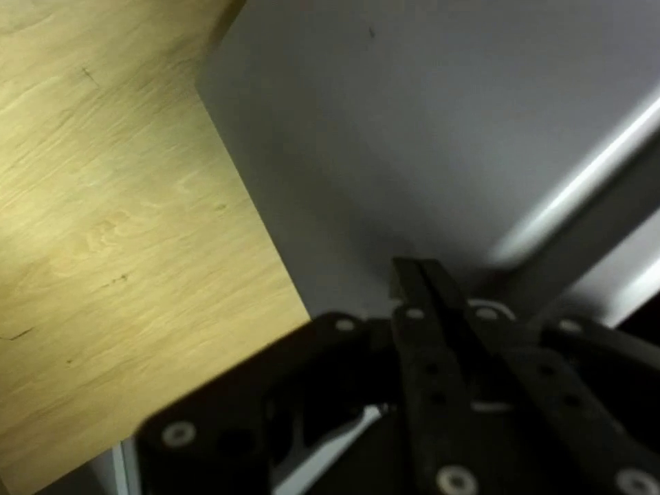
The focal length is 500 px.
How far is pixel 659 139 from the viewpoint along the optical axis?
0.13 meters

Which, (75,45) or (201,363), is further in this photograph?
(201,363)

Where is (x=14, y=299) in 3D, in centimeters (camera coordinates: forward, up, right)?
(44.9, -4.7, -28.4)

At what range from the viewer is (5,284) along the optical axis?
437 millimetres

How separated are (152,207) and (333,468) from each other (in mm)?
404

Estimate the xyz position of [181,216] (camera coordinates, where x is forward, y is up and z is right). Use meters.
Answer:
(0.465, 0.028, -0.138)

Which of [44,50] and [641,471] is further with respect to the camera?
[44,50]

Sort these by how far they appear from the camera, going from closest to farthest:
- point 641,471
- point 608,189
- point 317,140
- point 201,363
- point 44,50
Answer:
point 641,471, point 608,189, point 317,140, point 44,50, point 201,363

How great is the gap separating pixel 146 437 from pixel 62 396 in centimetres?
54.1

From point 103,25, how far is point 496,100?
302mm

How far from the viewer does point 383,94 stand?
0.20 metres

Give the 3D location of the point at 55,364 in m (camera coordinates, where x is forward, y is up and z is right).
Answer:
(0.510, -0.119, -0.281)

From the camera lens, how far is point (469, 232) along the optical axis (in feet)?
0.55

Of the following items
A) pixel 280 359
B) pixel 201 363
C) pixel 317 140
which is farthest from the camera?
pixel 201 363

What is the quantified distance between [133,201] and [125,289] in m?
0.10

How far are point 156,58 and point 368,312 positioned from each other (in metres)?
0.28

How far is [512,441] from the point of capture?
0.09m

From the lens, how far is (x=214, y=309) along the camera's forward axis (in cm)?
55.3

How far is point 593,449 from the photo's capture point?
7.6 centimetres

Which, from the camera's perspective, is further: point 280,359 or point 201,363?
point 201,363

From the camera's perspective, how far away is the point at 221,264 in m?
0.52

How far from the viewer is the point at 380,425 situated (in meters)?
0.09

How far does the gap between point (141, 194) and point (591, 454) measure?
1.378ft
